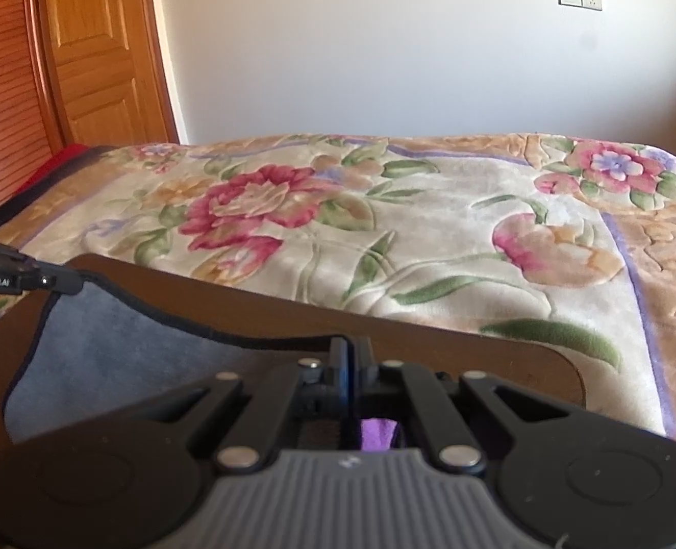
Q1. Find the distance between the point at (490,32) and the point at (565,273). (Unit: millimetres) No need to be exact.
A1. Close to 1177 millimetres.

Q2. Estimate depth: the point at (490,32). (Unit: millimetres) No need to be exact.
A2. The depth is 1077 millimetres.

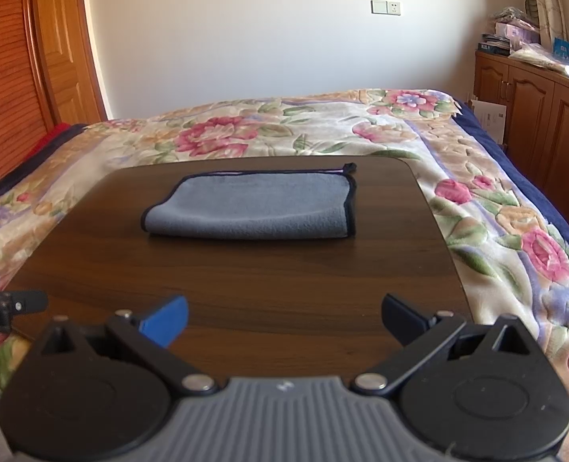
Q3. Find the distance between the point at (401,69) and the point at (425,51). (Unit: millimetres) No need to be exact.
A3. Close to 204 millimetres.

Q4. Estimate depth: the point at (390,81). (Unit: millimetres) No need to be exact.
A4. The depth is 1506 millimetres.

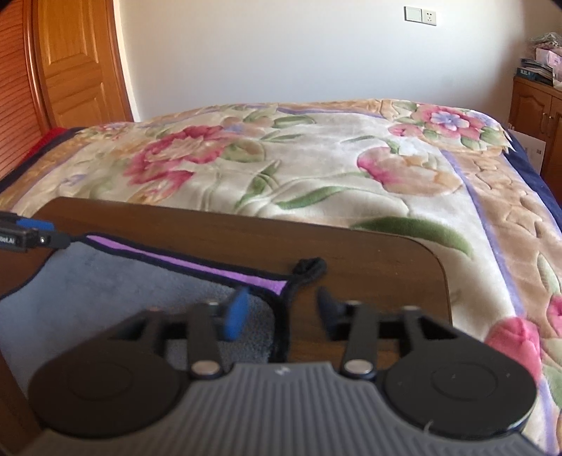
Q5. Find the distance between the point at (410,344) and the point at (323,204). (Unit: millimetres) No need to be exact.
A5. Close to 237 millimetres.

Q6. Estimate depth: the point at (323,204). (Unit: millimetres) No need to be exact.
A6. The depth is 293 millimetres.

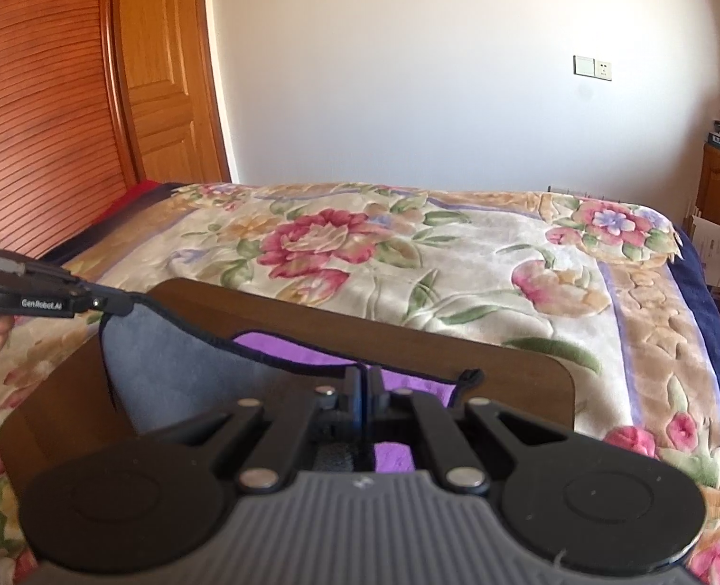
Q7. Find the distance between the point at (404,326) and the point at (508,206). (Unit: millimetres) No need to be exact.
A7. Close to 450 millimetres.

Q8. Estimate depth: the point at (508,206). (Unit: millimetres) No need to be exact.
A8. The depth is 716 millimetres.

